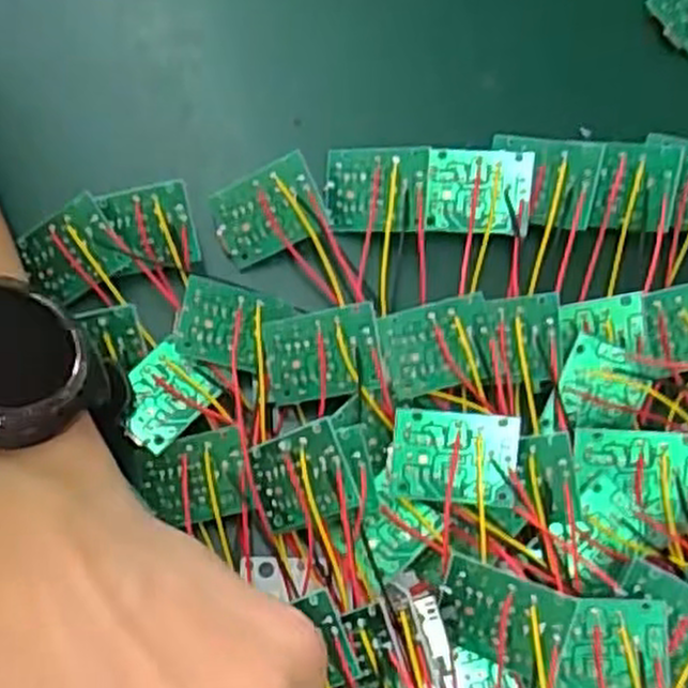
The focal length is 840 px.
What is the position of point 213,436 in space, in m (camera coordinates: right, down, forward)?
(-0.040, 0.028, 0.250)

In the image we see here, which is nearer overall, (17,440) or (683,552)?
(17,440)

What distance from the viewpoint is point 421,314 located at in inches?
10.25

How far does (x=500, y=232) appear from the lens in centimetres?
28.5

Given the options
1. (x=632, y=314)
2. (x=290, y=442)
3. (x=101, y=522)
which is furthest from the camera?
(x=632, y=314)

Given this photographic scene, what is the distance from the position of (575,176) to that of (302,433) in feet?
0.406

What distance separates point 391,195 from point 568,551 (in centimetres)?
12.5

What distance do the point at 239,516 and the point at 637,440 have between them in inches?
4.61

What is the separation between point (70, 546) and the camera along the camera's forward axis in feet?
0.649

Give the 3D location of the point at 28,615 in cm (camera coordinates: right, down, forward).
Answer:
(-7.3, 6.3, 18.4)

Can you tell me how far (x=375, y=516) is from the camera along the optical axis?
24.5 centimetres

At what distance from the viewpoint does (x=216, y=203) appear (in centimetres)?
28.4

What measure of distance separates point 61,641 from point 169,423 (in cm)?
8.7

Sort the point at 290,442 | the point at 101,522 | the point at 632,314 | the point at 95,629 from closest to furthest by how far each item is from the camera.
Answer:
1. the point at 95,629
2. the point at 101,522
3. the point at 290,442
4. the point at 632,314

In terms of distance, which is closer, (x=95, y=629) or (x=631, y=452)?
(x=95, y=629)

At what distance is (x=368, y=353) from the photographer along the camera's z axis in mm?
253

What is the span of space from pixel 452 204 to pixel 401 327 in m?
0.051

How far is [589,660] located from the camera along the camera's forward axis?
220mm

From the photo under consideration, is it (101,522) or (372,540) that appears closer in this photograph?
(101,522)

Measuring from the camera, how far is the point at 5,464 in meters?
0.205

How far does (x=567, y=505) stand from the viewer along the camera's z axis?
24.1 cm

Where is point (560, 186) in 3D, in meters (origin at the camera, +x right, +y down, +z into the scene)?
(0.068, -0.049, 0.282)

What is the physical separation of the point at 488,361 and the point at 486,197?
0.188 ft
